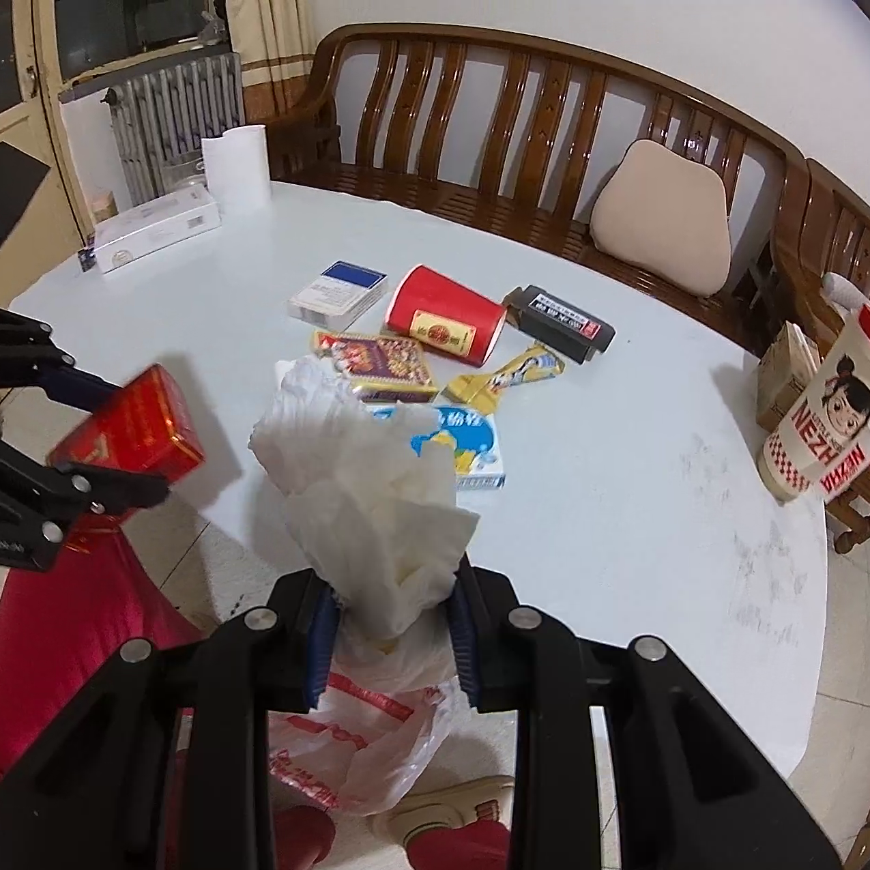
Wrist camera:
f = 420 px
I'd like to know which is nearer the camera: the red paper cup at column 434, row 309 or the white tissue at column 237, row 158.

The red paper cup.

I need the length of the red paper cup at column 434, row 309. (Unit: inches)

3.5 in.

